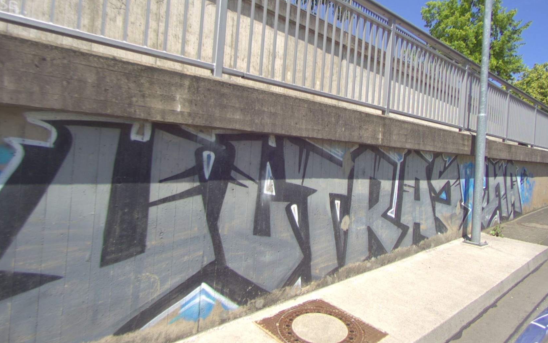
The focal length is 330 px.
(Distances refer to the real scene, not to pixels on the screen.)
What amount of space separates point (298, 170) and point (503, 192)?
591 centimetres

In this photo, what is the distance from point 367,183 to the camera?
381cm

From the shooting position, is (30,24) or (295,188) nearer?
(30,24)

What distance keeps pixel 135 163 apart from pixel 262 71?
1.31 m

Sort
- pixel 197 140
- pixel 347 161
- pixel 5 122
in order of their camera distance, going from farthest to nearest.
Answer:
pixel 347 161, pixel 197 140, pixel 5 122

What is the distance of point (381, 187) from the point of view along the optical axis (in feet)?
13.1

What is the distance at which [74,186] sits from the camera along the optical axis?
1958mm

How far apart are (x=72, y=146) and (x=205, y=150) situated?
2.80ft

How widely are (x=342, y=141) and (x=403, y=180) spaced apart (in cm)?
135

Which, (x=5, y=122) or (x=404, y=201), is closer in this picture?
(x=5, y=122)

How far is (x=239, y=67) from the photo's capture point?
2.63 metres

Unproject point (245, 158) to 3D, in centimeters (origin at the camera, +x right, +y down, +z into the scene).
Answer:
(-24, -10, 271)

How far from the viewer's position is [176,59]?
2348 millimetres

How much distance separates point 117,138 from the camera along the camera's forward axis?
6.84 ft

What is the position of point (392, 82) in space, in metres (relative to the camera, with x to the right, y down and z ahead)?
(1.52, -1.10, 4.14)

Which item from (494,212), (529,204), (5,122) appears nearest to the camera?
(5,122)

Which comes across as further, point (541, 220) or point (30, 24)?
point (541, 220)

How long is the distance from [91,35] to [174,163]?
3.02 ft

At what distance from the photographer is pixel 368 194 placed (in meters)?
3.79

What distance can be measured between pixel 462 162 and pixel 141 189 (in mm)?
5294

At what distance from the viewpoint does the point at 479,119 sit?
19.9 ft

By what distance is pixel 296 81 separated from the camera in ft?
10.1

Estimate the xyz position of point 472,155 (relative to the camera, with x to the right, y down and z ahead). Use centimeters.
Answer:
(353, -27, 576)
